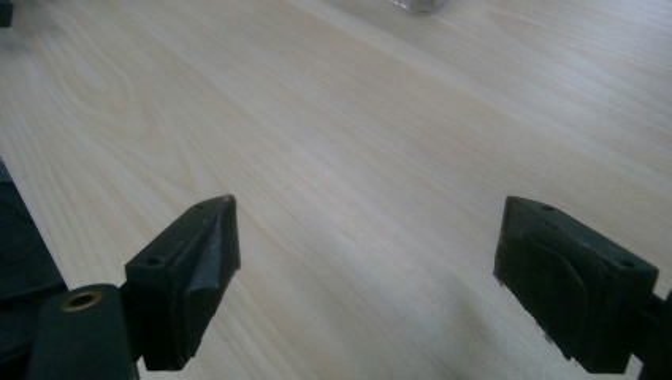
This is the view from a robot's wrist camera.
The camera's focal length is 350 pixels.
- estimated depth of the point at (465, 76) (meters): 0.18
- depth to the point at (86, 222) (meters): 0.16
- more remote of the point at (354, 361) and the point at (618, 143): point at (618, 143)
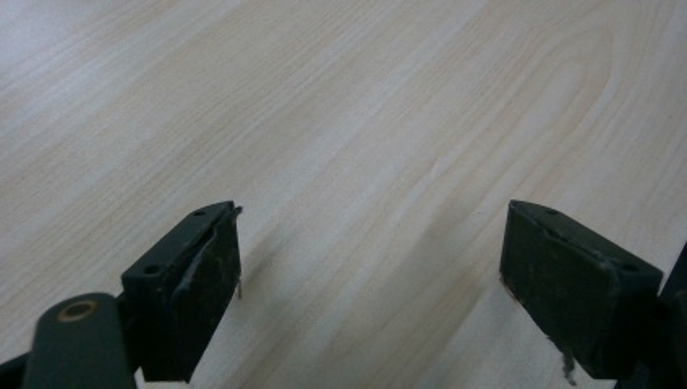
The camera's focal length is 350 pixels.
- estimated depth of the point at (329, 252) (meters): 0.12
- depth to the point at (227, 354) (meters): 0.10
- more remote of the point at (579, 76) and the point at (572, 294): point at (579, 76)
